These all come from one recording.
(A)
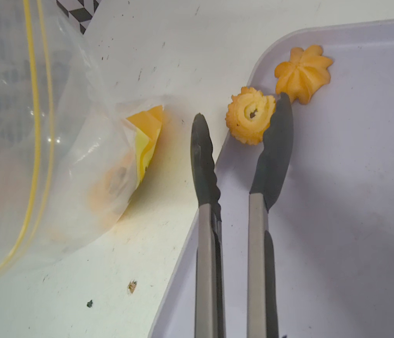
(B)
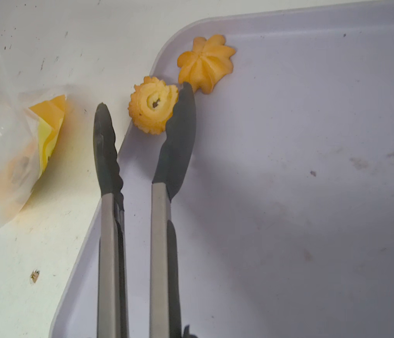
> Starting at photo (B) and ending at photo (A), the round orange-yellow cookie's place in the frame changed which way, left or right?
right
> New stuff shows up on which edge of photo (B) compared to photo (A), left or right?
right
